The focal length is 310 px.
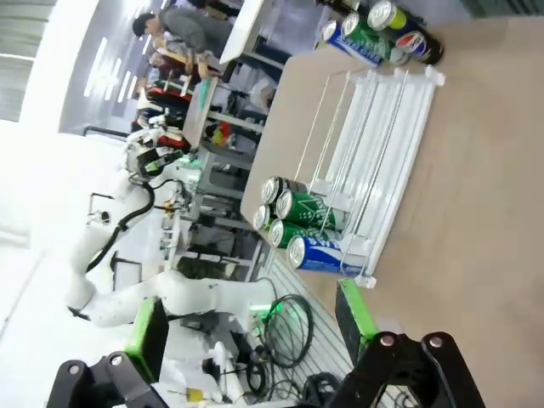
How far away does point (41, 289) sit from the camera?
288.5 cm

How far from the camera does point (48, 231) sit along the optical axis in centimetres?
350.4

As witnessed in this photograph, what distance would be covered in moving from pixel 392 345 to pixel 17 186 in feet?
15.198

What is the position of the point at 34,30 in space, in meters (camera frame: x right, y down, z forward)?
(-2.992, -2.272, 2.533)

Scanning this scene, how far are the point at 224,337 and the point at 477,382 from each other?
113.0cm

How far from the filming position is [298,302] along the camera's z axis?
916 mm

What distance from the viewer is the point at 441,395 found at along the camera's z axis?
7.5 cm

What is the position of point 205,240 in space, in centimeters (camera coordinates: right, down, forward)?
(-73.4, 33.1, 332.5)

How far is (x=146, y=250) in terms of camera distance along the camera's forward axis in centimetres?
288.5

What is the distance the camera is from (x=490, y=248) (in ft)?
1.052

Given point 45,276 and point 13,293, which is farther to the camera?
point 45,276

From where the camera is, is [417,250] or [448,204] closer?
[448,204]

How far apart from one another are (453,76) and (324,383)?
76.4 cm

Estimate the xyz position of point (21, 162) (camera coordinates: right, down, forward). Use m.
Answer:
(-3.307, -0.634, 3.083)

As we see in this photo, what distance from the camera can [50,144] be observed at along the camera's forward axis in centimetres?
323.2

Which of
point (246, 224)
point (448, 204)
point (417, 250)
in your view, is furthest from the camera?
point (246, 224)

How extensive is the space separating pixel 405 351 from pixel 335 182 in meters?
0.553

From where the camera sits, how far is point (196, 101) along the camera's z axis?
9.192ft

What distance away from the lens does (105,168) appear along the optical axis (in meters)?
3.686

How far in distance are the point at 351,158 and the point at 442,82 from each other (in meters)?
0.240

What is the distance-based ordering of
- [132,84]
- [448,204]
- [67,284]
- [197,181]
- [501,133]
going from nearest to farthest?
[501,133]
[448,204]
[67,284]
[197,181]
[132,84]

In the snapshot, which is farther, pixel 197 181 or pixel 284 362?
pixel 197 181

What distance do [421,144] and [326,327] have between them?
21.65 inches
